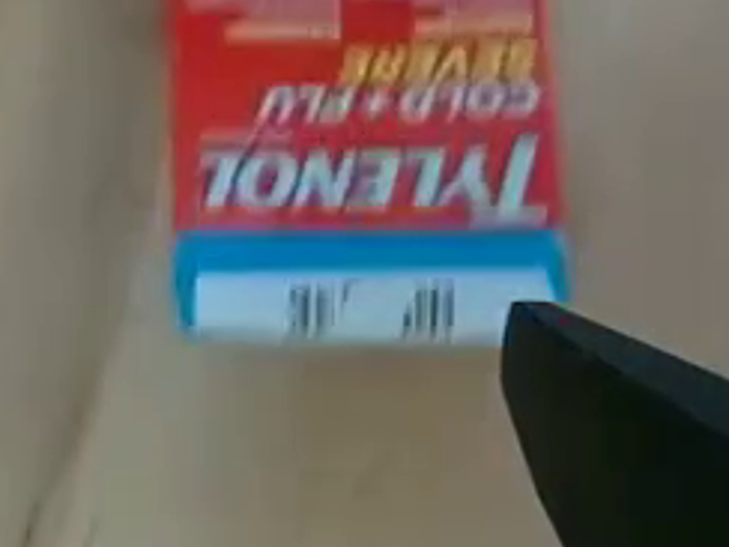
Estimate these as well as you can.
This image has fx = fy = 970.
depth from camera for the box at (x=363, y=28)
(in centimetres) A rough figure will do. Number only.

18

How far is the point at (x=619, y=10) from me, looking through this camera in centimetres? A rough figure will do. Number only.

22

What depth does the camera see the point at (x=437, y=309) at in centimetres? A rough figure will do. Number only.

17

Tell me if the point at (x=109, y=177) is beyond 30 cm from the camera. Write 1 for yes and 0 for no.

0

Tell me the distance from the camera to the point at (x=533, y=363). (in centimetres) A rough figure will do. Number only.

11

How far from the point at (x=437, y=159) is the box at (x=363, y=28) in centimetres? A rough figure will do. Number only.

3

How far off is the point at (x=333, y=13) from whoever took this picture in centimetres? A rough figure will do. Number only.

18

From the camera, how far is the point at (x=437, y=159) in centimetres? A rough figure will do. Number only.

18

